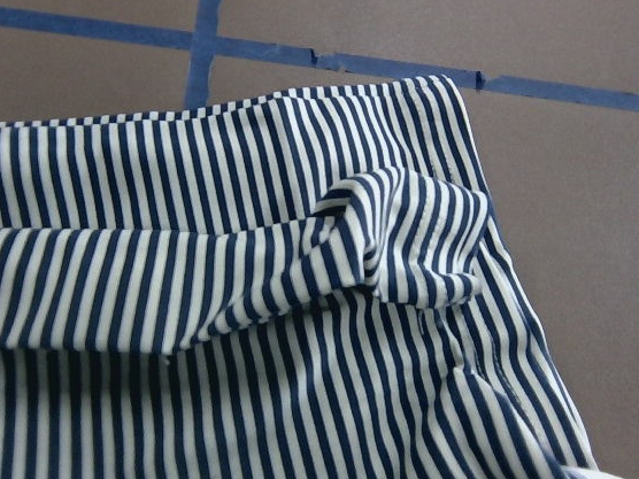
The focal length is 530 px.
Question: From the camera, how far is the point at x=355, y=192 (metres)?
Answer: 0.186

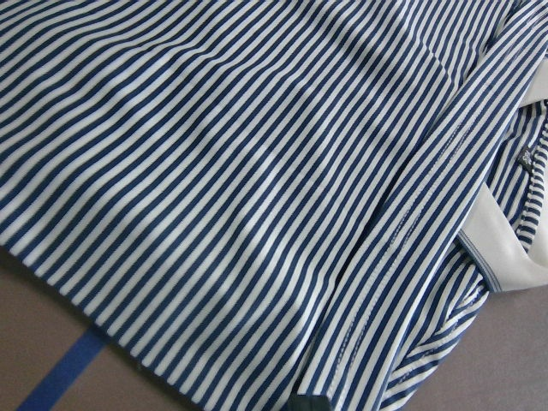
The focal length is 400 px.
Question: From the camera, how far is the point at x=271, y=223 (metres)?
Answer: 0.202

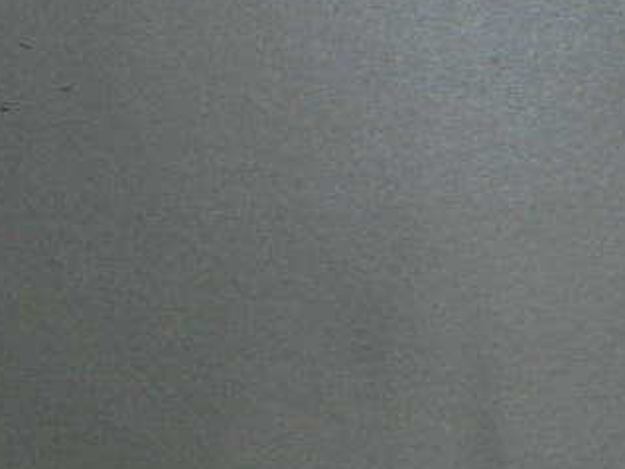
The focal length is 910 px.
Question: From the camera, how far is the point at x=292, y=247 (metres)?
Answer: 0.273

